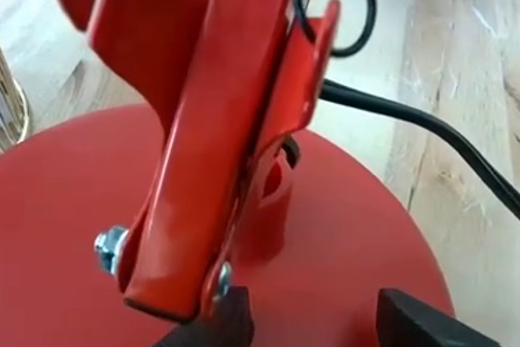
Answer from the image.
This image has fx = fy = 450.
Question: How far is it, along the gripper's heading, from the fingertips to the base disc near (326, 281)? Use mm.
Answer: 12 mm or so.

